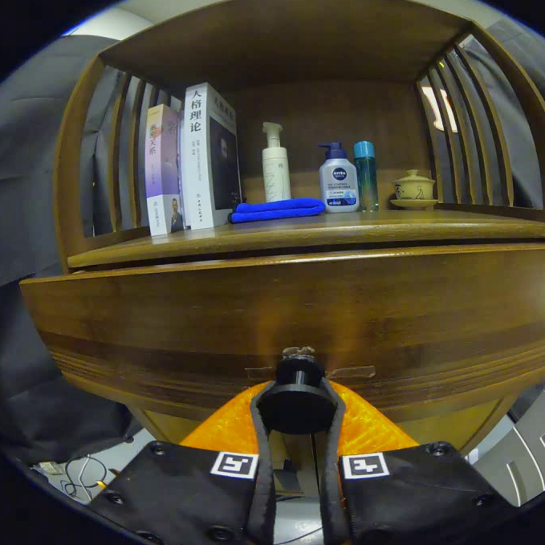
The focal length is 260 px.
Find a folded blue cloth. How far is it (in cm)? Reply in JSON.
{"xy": [277, 210], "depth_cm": 35.6}
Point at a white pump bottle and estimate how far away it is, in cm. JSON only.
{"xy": [275, 164], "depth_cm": 38.9}
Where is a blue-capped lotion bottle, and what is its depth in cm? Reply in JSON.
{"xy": [339, 180], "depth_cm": 38.9}
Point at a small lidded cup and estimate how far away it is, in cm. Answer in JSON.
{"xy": [414, 189], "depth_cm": 39.3}
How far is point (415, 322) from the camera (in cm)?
12.7
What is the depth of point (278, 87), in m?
0.420
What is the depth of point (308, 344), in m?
0.135
